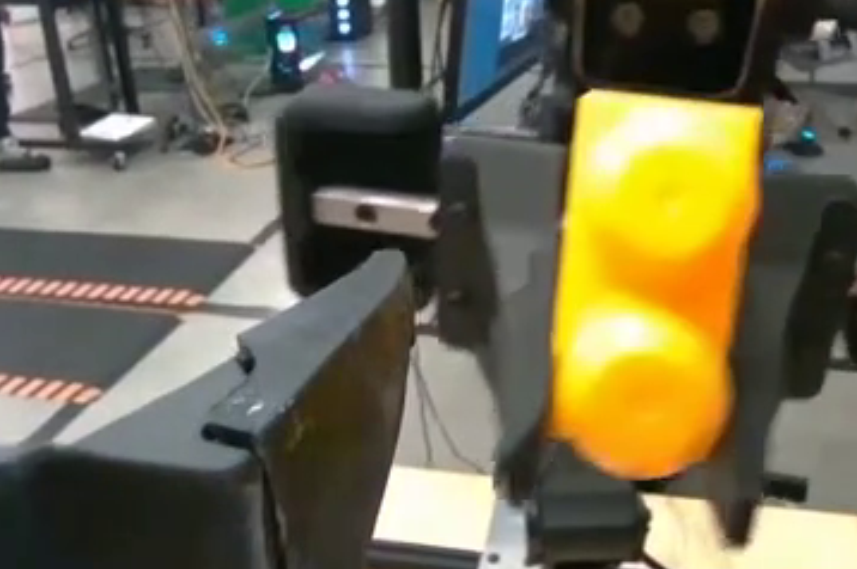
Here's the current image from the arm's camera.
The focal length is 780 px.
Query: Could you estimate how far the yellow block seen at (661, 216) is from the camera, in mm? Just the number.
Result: 122
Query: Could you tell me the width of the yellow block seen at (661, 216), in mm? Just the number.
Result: 30
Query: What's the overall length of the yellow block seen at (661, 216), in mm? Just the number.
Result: 62
